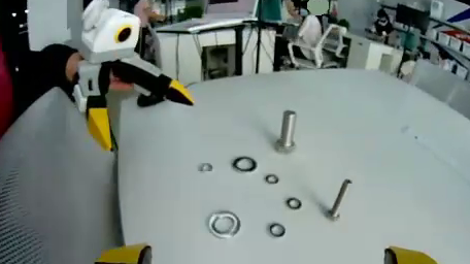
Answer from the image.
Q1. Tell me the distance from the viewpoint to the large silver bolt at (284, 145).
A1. Approx. 0.27 m

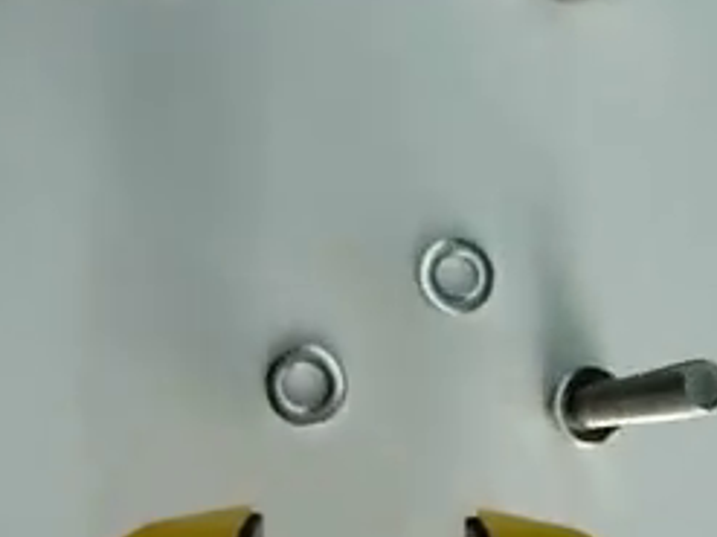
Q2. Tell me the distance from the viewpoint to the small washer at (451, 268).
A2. Approx. 0.15 m

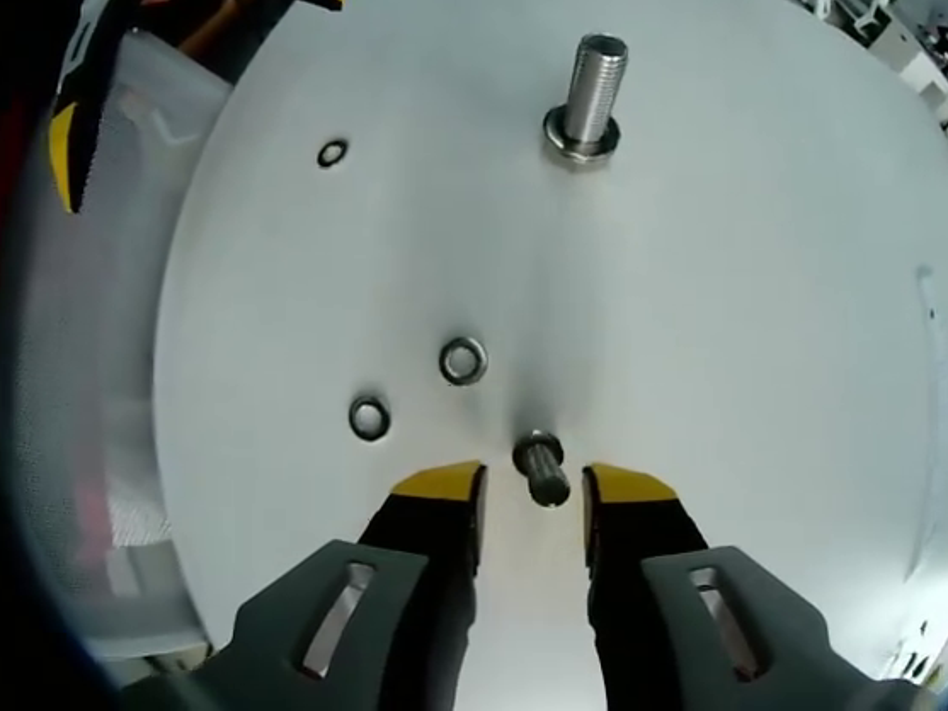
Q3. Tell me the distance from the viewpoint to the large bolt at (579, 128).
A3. Approx. 0.14 m

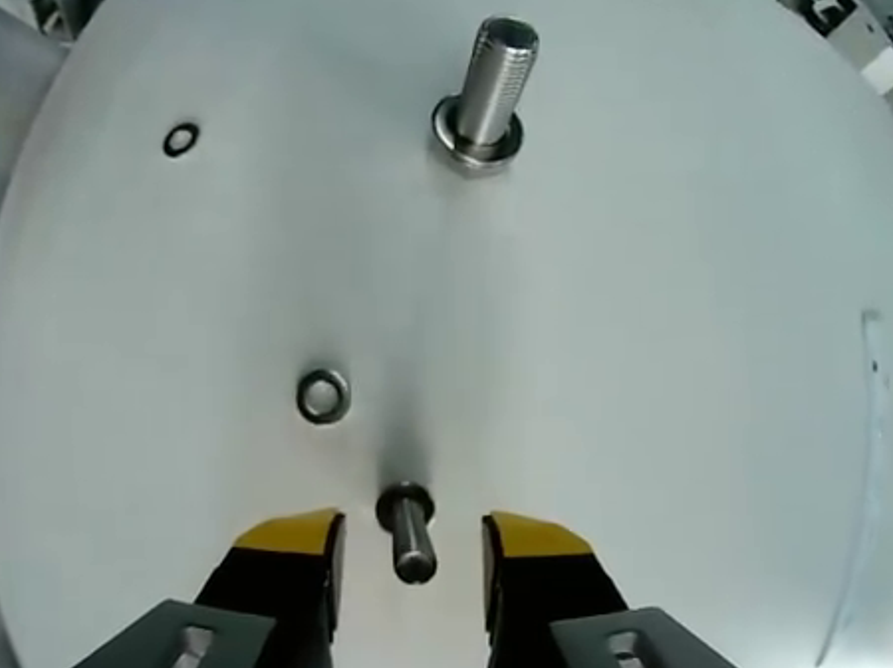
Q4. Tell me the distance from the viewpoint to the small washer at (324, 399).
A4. Approx. 0.14 m

